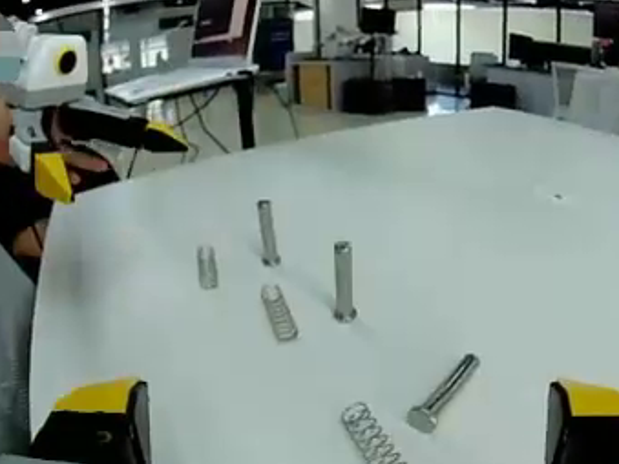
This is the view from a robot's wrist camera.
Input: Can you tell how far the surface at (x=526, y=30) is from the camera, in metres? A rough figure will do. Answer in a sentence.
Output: It's roughly 4.4 m from the lens.
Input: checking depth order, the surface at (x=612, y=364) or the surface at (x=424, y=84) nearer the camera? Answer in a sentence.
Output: The surface at (x=612, y=364) is closer.
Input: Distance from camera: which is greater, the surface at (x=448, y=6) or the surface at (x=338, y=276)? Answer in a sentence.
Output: The surface at (x=448, y=6) is deeper.
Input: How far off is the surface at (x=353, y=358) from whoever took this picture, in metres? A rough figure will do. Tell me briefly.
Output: Approximately 0.2 m.
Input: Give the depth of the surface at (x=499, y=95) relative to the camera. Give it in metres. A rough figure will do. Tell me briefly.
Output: 4.1 m, roughly.
